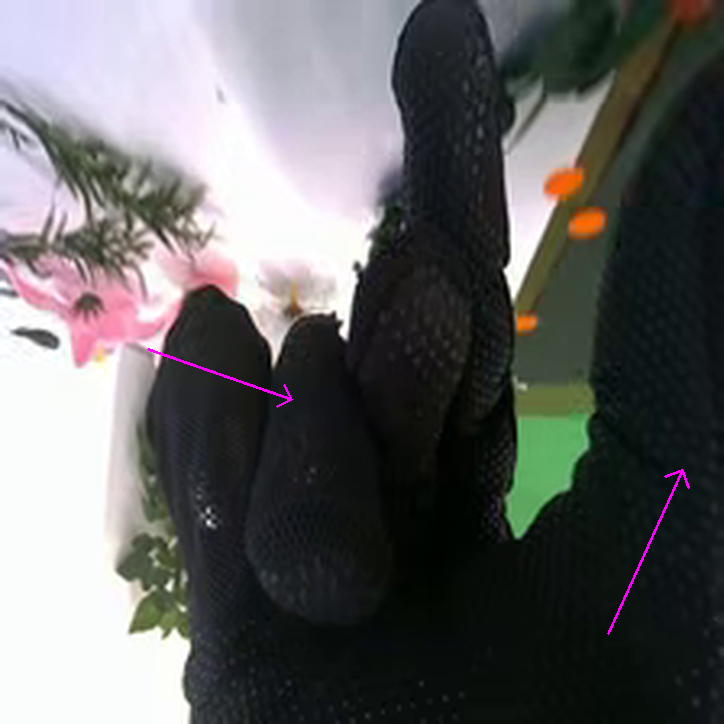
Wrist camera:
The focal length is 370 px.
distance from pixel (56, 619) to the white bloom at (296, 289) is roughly three hundred fourteen centimetres
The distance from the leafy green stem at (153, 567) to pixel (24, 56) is three hundred twenty-six centimetres.
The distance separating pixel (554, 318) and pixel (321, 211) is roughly sixteen centimetres.
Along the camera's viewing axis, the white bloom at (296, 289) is twenty-one centimetres out.
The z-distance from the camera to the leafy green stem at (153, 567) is two hundred eighty-one centimetres.
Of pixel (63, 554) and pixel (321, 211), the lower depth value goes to pixel (321, 211).
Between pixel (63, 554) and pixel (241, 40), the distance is three hundred nineteen centimetres.
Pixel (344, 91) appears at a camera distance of eleven centimetres.
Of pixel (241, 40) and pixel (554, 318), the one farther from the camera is pixel (554, 318).
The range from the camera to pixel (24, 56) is ten centimetres.
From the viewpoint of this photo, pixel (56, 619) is two hundred forty-one centimetres away.
